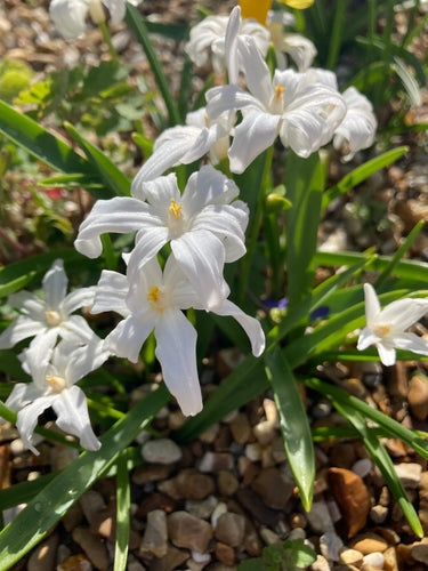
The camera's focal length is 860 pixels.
is the white flower at column 177, row 225 thinner than 2 cm across
Answer yes or no.
Answer: No
What's your best estimate of how long the flower petal at column 179, row 360 is?
Answer: 2.4 cm
From where the camera stands, is the flower petal at column 179, row 360 or the small stone at column 350, row 498 closer?
Answer: The flower petal
